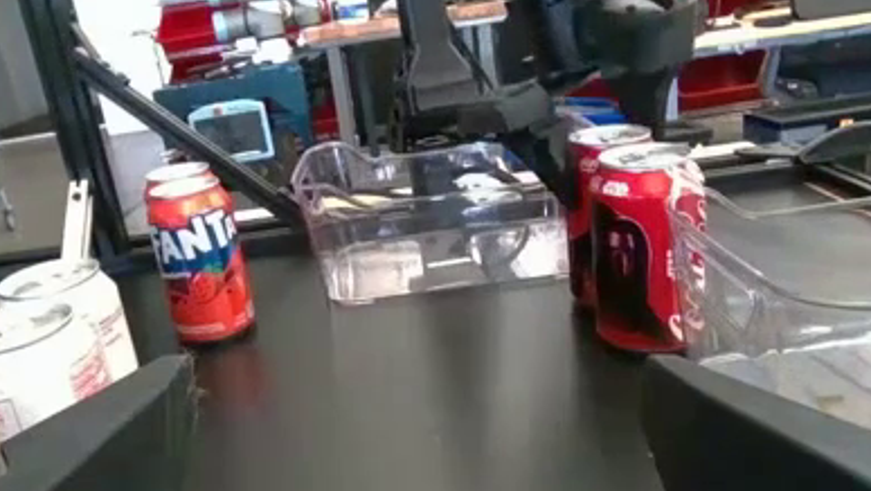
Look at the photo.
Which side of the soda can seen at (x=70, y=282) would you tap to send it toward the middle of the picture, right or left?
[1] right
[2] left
[2]
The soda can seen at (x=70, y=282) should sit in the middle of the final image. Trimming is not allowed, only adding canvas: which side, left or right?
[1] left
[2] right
[1]
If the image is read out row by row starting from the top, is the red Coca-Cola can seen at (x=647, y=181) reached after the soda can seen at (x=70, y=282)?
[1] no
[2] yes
[1]
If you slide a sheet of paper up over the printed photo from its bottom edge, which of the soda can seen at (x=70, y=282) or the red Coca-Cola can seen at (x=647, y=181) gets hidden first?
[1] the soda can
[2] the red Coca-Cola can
[1]
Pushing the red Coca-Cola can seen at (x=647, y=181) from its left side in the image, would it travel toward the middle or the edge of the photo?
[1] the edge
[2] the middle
[1]
